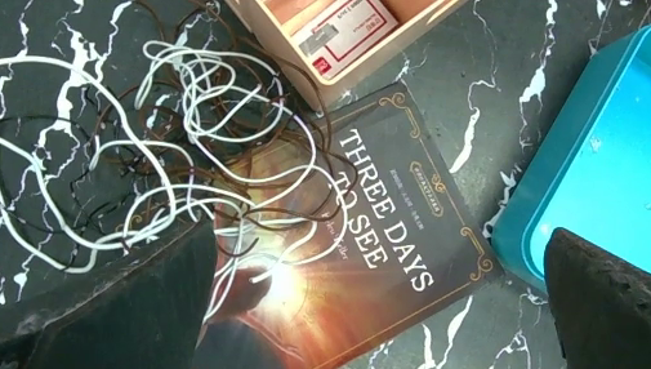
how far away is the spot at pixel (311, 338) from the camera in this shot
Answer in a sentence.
The depth is 34.8 cm.

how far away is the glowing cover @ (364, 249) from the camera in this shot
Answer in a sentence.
The depth is 35.5 cm.

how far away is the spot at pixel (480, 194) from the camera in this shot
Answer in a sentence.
The depth is 37.3 cm.

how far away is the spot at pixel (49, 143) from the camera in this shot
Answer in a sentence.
The depth is 35.8 cm.

